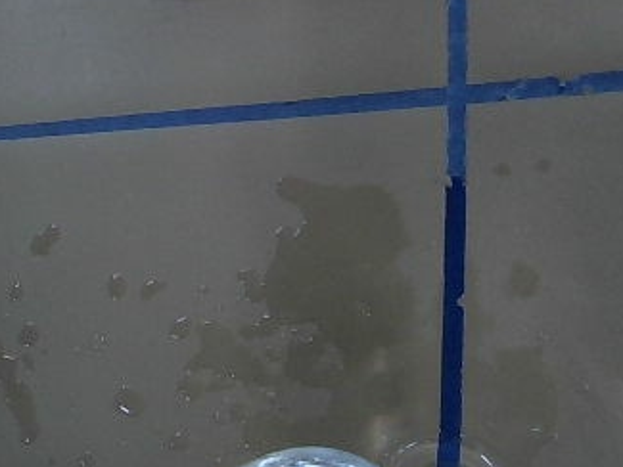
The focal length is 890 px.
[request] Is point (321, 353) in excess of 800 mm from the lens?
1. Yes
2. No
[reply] 2
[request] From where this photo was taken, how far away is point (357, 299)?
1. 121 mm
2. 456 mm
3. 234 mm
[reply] 2
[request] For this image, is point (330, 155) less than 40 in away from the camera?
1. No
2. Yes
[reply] 2
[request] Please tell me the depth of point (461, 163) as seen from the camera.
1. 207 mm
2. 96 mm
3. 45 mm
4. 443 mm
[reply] 4
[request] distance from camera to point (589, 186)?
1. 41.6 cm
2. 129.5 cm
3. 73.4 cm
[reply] 1
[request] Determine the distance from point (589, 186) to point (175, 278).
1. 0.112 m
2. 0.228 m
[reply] 2
